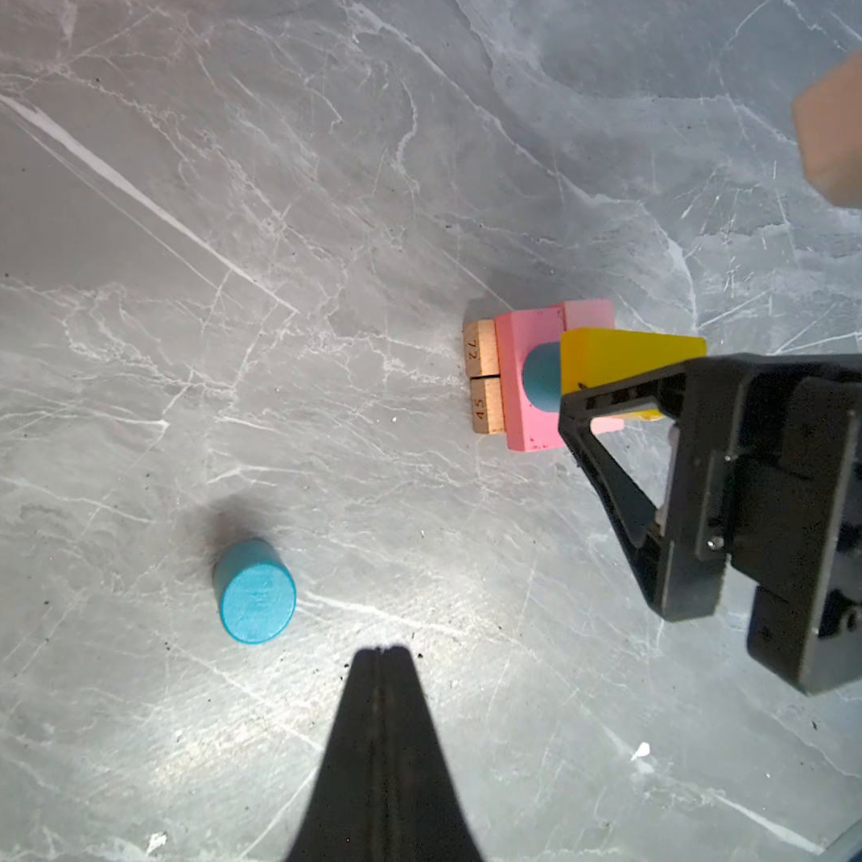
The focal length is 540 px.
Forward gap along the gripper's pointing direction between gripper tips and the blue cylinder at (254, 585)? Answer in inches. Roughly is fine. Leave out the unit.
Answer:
3
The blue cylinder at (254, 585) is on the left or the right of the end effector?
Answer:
left
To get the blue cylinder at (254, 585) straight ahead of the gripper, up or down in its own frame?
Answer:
down
